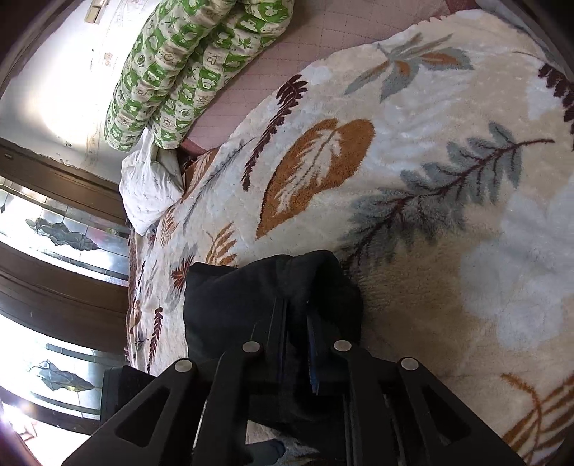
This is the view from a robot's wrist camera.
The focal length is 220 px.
deeper object, the white pillow at (x=147, y=186) vs the green patterned quilt at (x=187, y=72) = The white pillow
d_depth(the point at (x=275, y=139), the point at (x=340, y=120)) = 7.8 cm
range the green patterned quilt at (x=187, y=72) to the white pillow at (x=147, y=186) = 36.3 cm
the point at (x=208, y=65)–the point at (x=176, y=126) distance = 17.3 cm
farther from lens, the point at (x=401, y=179) or the point at (x=176, y=126) = The point at (x=176, y=126)
